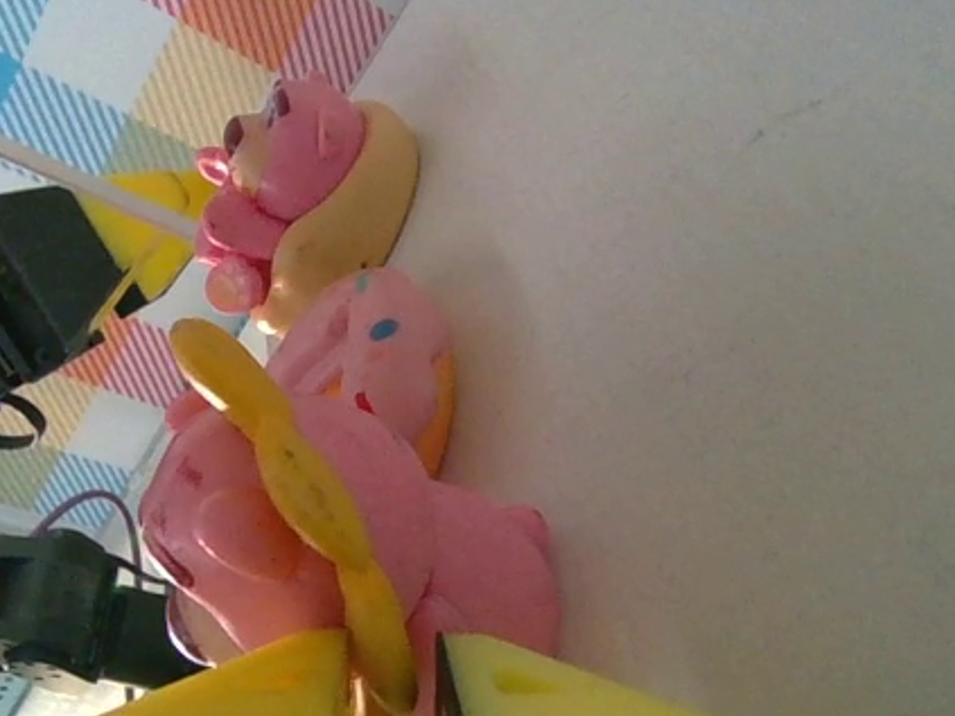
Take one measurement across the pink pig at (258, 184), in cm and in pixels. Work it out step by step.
Physical size: about 4.9 cm
Edges: (208, 261), (327, 82)
Size in the image = sqrt((327 - 208)^2 + (261 - 82)^2) = 215 px
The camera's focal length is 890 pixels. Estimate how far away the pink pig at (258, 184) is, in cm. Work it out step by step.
Depth = focal length * physical size / size in the image = 890 * 4.9 / 215 = 20.3 cm
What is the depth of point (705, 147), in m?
0.126
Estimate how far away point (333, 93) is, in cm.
19.9
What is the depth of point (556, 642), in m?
0.115
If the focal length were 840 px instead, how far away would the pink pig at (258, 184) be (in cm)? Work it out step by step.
Depth = focal length * physical size / size in the image = 840 * 4.9 / 215 = 19.1 cm
